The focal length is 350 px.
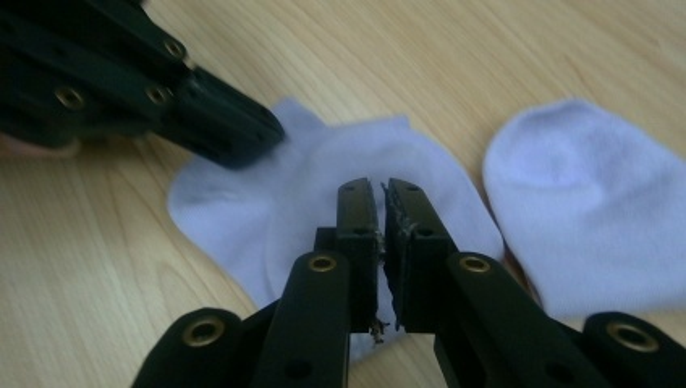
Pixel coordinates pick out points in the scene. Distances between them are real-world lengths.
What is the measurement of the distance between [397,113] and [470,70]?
0.168 feet

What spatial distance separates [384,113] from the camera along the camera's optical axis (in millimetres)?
167

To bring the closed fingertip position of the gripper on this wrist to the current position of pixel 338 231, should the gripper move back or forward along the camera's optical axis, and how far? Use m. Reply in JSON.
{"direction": "back", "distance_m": 0.036}

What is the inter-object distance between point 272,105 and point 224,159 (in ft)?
0.147

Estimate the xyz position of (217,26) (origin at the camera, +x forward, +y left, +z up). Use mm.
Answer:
(181, 65, 87)

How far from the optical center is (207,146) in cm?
12.3

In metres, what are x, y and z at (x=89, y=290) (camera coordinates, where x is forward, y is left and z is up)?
(0.124, 0.090, -0.034)

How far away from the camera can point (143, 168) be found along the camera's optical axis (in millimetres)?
145

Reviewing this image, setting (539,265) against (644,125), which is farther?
(644,125)

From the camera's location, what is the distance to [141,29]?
108mm

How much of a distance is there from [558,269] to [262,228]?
0.106 metres

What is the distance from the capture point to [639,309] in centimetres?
11.8

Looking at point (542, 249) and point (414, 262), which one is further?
point (542, 249)

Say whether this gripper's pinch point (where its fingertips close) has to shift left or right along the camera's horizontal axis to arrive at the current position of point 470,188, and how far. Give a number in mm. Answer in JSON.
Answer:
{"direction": "right", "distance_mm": 34}

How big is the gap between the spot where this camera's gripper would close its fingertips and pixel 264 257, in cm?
4.3

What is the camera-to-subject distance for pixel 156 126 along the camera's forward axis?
10.8cm

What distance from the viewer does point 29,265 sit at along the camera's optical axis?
0.125 metres

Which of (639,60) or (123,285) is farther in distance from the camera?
(639,60)

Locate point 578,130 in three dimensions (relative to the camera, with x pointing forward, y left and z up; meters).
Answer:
(0.151, -0.102, 0.027)

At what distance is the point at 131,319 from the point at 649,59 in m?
0.288

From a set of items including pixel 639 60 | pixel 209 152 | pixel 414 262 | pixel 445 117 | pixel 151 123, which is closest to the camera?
pixel 414 262

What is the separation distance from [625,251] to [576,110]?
0.204 feet

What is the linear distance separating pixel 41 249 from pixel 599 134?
227 mm

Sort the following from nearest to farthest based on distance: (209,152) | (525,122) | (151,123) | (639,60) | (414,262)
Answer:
(414,262) < (151,123) < (209,152) < (525,122) < (639,60)

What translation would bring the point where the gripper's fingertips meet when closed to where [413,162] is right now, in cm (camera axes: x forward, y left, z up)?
(0.6, -1.5, 1.7)

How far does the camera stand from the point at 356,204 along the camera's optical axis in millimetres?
88

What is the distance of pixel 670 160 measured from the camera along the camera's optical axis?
139 mm
